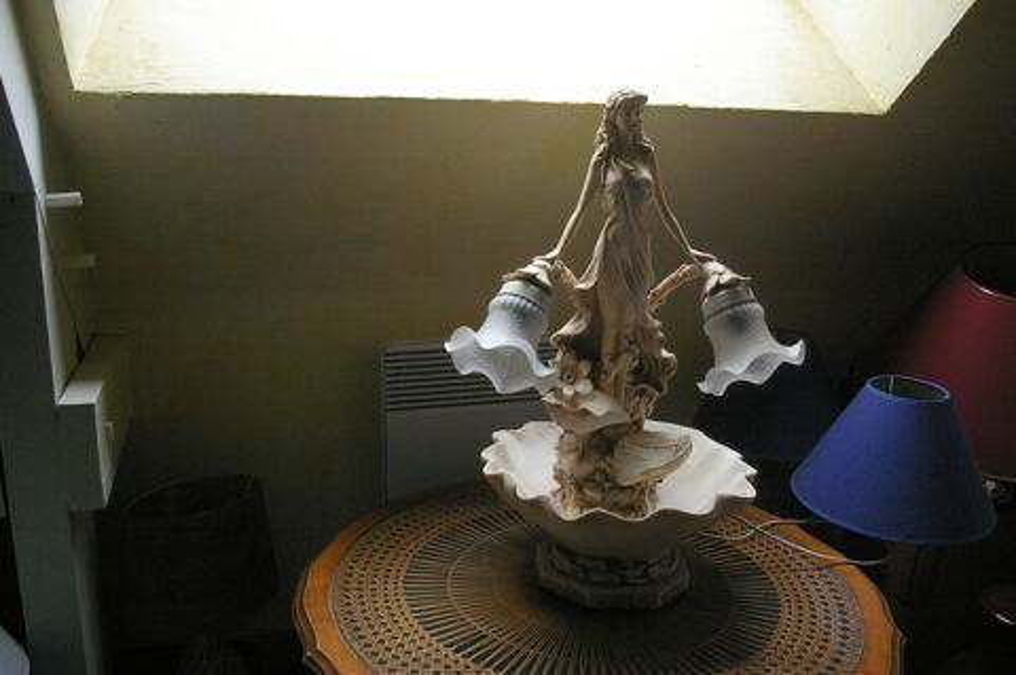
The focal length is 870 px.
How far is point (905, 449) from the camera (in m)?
1.042
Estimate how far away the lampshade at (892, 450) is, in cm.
111.6
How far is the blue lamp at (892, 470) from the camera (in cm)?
111.6
